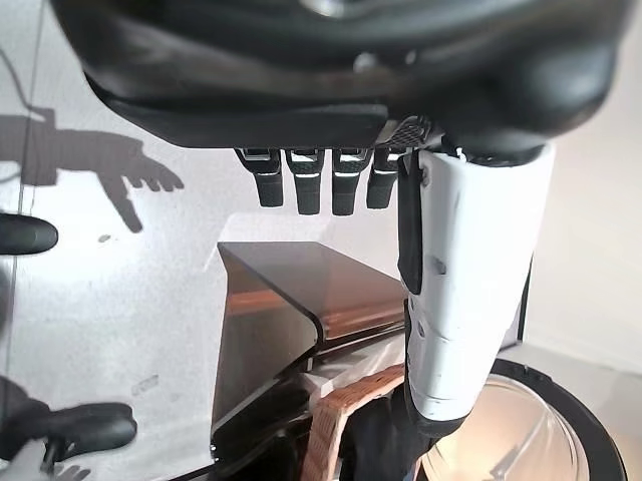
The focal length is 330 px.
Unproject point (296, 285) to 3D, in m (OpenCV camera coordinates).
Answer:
(-0.052, 0.075, 0.514)

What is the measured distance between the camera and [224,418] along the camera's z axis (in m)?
0.64

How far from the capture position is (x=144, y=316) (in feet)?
1.92

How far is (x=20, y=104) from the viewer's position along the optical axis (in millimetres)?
456

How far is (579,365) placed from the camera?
1.50 m

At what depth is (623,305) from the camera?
4.715ft

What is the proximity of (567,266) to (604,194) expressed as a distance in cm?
37.2

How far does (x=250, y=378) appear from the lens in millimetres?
585

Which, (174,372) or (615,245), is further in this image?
(615,245)

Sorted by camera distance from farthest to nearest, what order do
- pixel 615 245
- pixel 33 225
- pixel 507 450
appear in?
pixel 615 245 > pixel 507 450 > pixel 33 225

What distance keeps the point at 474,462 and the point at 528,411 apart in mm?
159

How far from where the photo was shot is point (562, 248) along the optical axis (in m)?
1.62

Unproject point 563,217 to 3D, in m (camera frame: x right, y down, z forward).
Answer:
(1.164, -0.101, 1.609)

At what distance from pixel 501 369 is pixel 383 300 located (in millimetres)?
428

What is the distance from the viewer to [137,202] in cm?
56.4

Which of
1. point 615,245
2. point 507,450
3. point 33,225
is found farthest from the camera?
point 615,245

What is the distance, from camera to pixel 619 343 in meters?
1.45

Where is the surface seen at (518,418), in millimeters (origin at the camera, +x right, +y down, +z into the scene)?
(405, 387, 695)

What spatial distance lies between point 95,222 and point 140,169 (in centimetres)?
11.4

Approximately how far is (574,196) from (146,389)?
186.0cm

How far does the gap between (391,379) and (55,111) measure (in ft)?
2.08

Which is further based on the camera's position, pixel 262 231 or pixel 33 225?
pixel 262 231
